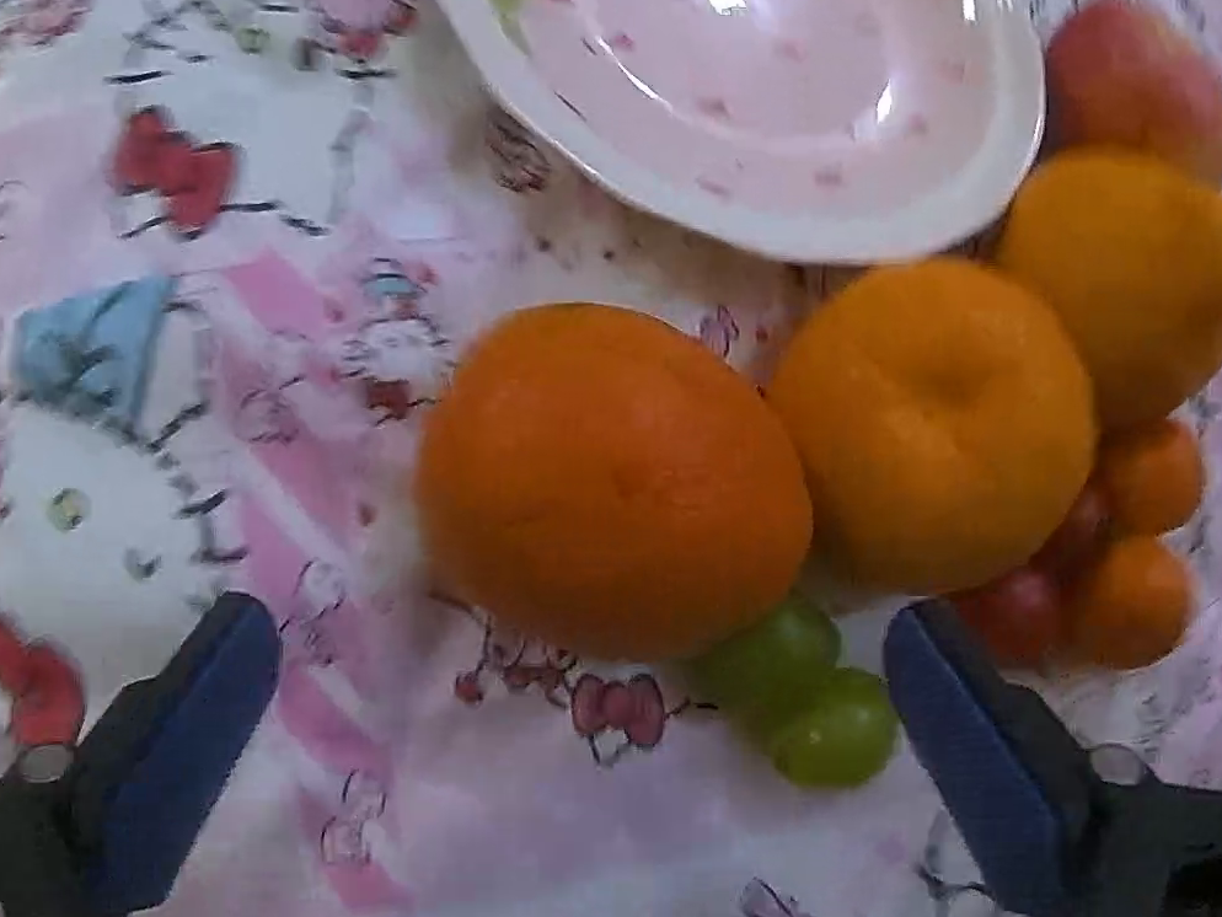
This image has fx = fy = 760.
- The red tomato at (1014, 615) stays where it is. Does the pink cartoon-print cloth at (181, 204) need to be moved left or right to reach it?
(A) right
(B) left
- (A) right
- quick one: in the image, would the mandarin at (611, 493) go down or up to get to the pink cartoon-print cloth at (181, 204)?
(A) up
(B) down
- (A) up
- is the mandarin more than 0.2 metres across
(A) Yes
(B) No
- (B) No
- Horizontal position check: is the red tomato at (1014, 615) right or left of the mandarin in the image?
(A) left
(B) right
- (B) right
- To get to the red tomato at (1014, 615), what vertical direction in the photo does the pink cartoon-print cloth at (181, 204) need to move in?
(A) down
(B) up
- (A) down
